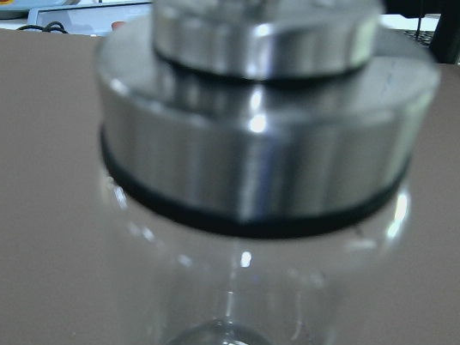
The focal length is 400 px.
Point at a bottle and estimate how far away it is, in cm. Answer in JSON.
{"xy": [263, 122], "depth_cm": 26.4}
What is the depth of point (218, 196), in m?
0.27
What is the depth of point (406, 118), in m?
0.37
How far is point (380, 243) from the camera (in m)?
0.26
